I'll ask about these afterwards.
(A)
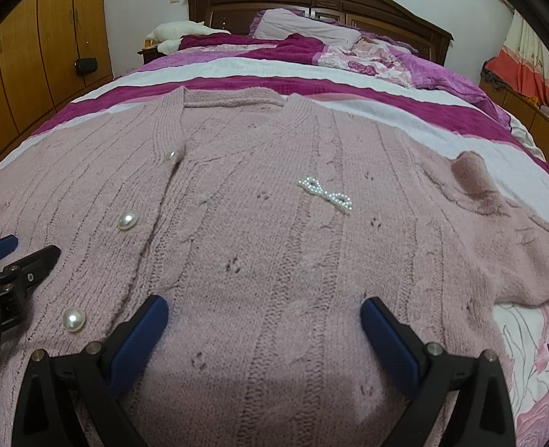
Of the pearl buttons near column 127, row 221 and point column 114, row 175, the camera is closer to the pearl buttons near column 127, row 221.
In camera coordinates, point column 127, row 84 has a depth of 0.47 m.
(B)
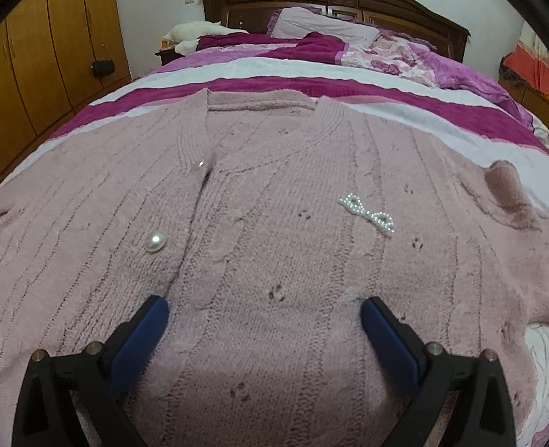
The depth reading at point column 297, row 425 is 0.06 m.
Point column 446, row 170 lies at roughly 0.16 m from the camera.
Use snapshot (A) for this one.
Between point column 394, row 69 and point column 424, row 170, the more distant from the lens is point column 394, row 69.
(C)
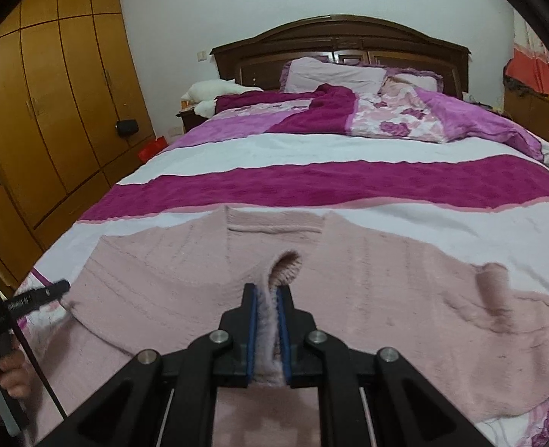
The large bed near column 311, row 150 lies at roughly 0.52 m from the camera.
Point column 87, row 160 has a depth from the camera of 1.37 m.
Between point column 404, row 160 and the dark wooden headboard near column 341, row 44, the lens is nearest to point column 404, row 160.
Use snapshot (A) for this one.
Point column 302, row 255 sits 0.12 m from the camera.
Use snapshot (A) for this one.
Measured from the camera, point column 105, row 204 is 0.13 m away.
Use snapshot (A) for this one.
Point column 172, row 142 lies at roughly 0.18 m from the camera.
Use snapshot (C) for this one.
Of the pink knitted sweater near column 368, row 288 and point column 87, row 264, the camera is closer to the pink knitted sweater near column 368, row 288.
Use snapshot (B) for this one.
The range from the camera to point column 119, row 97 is 0.42 m.
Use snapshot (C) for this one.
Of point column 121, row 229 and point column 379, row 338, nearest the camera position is point column 379, row 338.
